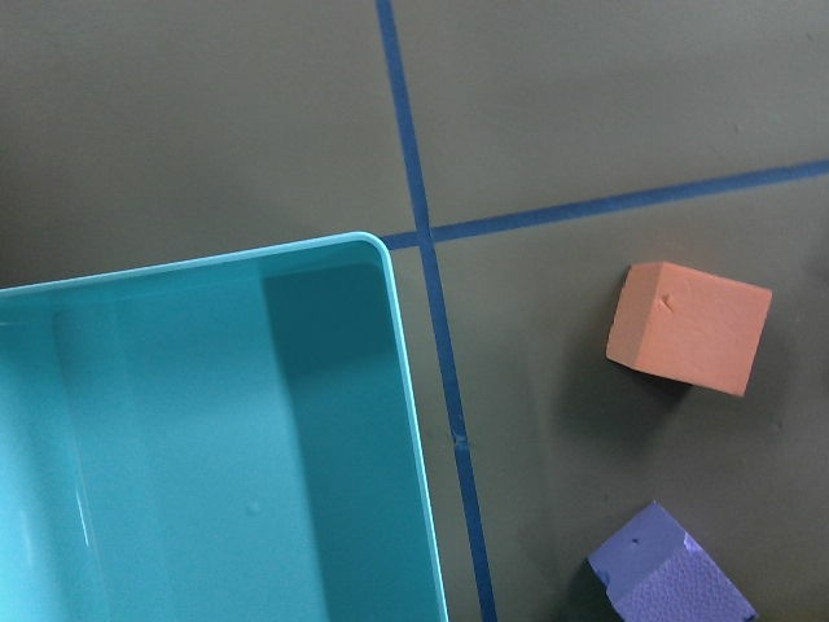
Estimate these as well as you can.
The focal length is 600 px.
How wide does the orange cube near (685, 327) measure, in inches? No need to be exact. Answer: Something like 3 in.
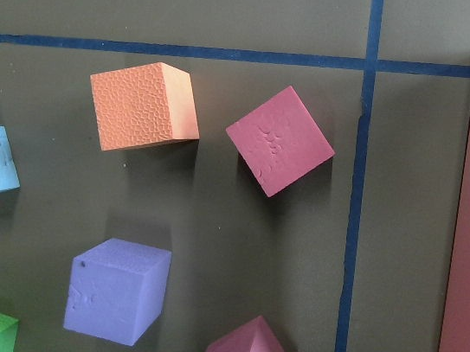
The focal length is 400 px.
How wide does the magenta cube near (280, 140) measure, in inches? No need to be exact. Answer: Something like 2 in.
